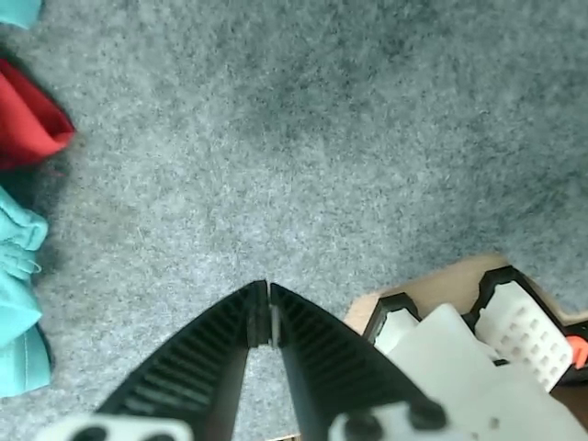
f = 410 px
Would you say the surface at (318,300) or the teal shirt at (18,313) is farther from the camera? The surface at (318,300).
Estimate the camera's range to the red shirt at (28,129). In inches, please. 5.6 inches.
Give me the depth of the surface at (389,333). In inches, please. 8.2 inches.
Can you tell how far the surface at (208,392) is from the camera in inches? 3.4 inches.
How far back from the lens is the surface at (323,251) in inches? 7.4 inches.
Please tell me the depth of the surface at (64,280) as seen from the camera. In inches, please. 7.4 inches.
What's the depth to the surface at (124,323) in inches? 7.9 inches.
